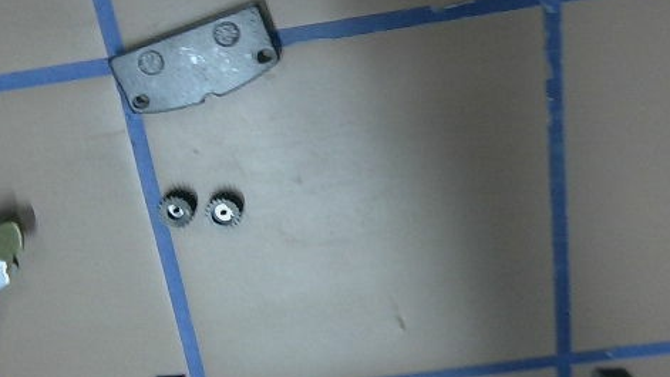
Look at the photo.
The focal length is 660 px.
Q: depth from camera for the small dark toothed bearing gear located at 179,204
Use m. Format: JSON
A: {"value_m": 0.389}
Q: I need the width of the small dark toothed bearing gear located at 179,204. Use m. Format: JSON
A: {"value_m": 0.021}
